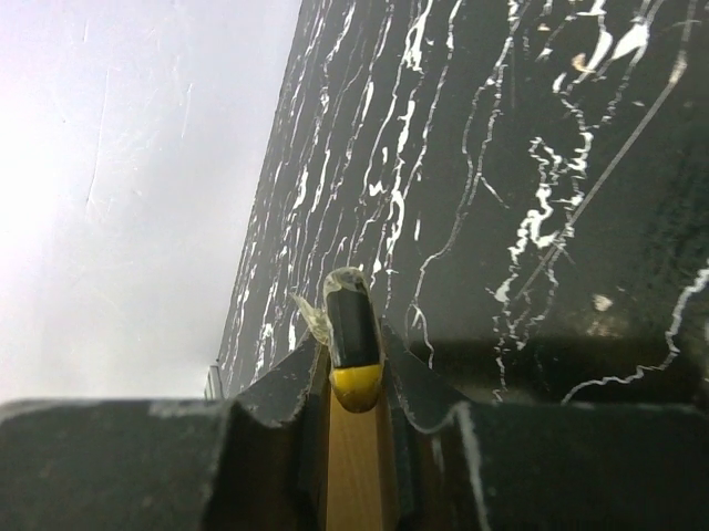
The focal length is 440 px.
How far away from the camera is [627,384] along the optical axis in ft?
0.342

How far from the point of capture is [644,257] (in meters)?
0.106

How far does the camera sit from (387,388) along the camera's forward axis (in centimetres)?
9.1

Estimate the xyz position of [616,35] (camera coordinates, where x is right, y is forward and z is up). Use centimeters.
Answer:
(7.5, 12.5, 6.8)

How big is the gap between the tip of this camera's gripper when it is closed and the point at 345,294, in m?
0.044

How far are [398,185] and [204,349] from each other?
1.907 ft

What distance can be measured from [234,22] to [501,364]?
0.647 metres

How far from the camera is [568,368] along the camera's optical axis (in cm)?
11.9

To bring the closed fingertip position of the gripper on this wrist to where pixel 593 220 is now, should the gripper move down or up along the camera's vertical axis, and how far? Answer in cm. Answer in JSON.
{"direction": "up", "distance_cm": 3.3}

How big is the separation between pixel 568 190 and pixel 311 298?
0.223 meters

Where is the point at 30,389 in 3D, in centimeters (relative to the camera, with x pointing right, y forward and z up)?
(-48.5, 63.4, -17.7)

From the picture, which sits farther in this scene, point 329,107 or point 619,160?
point 329,107

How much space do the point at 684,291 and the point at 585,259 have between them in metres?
0.027

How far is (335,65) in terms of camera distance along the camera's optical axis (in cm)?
38.3

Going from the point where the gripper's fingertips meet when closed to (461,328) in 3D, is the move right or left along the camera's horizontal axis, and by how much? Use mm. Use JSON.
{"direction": "right", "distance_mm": 40}

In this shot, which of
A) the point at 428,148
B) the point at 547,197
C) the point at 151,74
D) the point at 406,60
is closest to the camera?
the point at 547,197

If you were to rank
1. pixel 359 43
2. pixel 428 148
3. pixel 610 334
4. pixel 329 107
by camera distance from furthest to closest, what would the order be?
1. pixel 329 107
2. pixel 359 43
3. pixel 428 148
4. pixel 610 334

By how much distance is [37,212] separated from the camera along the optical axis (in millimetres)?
583

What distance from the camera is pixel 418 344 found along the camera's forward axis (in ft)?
0.616

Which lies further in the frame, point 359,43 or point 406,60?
point 359,43

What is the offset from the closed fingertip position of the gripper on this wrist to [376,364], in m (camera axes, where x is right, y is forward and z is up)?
(0.006, -0.046, -0.003)

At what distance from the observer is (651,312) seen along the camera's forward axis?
10.2 cm

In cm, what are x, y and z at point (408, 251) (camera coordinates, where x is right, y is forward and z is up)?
(2.4, 21.1, 0.9)

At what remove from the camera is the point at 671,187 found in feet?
0.339

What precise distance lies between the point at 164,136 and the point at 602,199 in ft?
2.059

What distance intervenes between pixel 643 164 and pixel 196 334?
0.692 m

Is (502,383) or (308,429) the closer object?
(308,429)
